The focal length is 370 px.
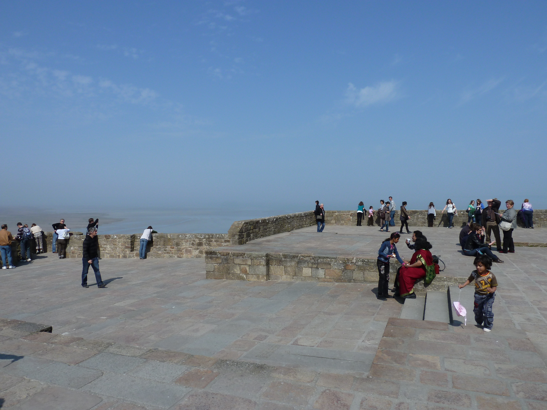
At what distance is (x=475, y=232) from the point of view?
9.26 metres

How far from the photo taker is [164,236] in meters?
15.3

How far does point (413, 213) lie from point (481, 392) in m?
18.6

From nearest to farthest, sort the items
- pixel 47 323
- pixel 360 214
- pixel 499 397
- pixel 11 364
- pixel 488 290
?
pixel 499 397 → pixel 11 364 → pixel 488 290 → pixel 47 323 → pixel 360 214

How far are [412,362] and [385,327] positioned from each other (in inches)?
64.8

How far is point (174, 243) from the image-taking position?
15117 mm

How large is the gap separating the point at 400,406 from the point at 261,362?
6.50ft

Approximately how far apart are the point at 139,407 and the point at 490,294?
431 cm

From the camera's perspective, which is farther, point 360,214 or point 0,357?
point 360,214

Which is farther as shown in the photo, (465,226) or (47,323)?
(465,226)

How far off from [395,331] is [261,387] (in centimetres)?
226

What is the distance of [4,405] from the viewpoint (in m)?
3.15

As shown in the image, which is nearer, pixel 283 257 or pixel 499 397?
pixel 499 397

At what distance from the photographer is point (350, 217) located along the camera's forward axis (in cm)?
2202

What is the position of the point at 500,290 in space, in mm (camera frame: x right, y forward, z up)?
(4110, 6645, -1549)

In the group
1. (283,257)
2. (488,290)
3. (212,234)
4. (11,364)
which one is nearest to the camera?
(11,364)

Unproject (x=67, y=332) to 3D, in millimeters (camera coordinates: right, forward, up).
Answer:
(-3452, 6145, -2142)

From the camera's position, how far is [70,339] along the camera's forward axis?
4.75 m

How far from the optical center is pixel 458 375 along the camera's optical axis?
3562mm

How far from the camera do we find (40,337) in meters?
4.86

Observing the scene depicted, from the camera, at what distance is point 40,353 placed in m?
4.24

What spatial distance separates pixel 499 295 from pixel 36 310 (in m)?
8.94

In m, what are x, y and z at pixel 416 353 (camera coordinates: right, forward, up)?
(1.60, 4.13, -1.68)
